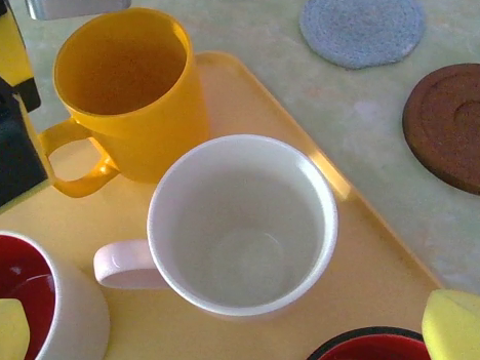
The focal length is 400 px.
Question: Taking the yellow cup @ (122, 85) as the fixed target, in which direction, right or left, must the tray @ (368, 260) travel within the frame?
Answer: left

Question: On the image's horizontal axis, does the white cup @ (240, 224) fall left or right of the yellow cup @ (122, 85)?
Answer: right

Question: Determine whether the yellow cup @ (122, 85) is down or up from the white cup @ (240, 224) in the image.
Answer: up

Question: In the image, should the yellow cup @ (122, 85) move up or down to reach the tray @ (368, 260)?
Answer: down

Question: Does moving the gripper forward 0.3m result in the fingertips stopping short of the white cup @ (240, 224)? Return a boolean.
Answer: false

